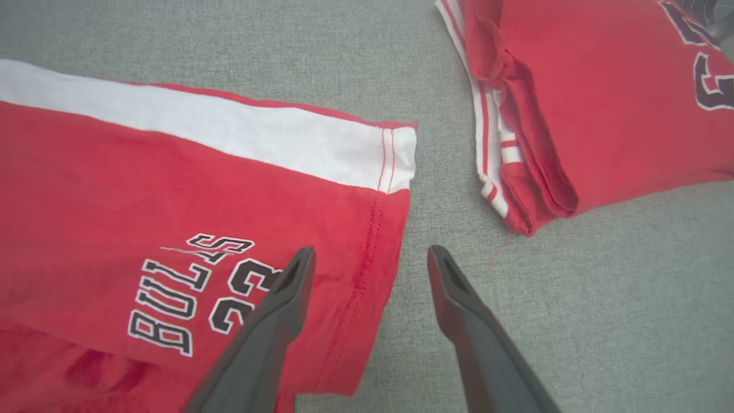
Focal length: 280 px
The camera is separated from the leg hem seen at <390, 229> by 13.5 cm.
The straight-line distance between the leg hem seen at <390, 229> and the spot at pixel <212, 214> is 8.1 cm.
Measured from the camera, the spot at pixel <680, 308> is 16.2 cm away.
The estimated depth of the spot at pixel <208, 110> from the camera is 14.3 cm.
When the spot at pixel <250, 111> and the spot at pixel <413, 98> are compared by camera distance, the farther is the spot at pixel <413, 98>.
Of the pair the spot at pixel <212, 214> and the spot at pixel <591, 355>, the one farther out is the spot at pixel <591, 355>.
